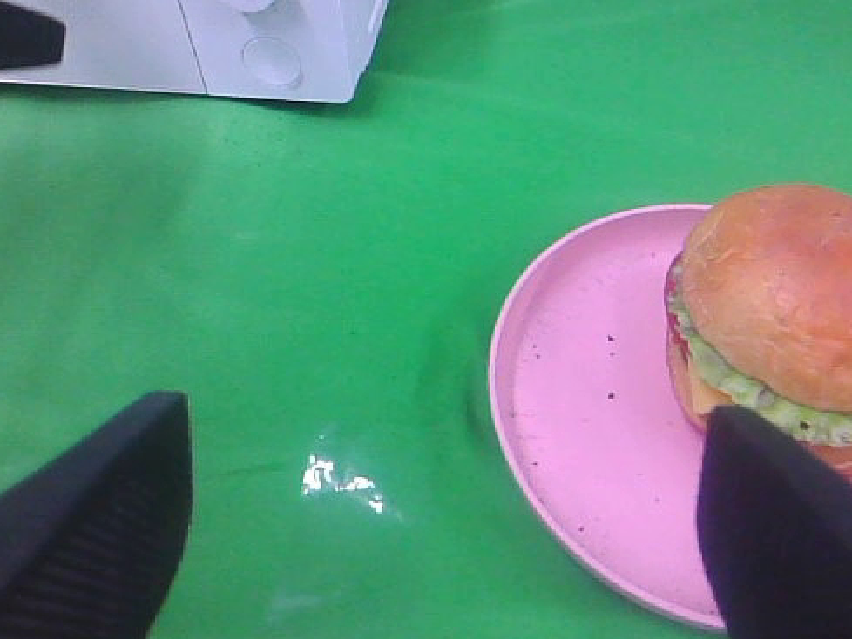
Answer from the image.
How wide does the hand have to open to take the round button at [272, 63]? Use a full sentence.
A grasp on the round button at [272, 63] requires a jaw opening of about 32 mm.
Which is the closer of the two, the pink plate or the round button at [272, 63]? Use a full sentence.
In the depth comparison of the pink plate and the round button at [272, 63], the closer one is the pink plate.
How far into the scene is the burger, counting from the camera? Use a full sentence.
From where the picture was taken, the burger is about 337 mm away.
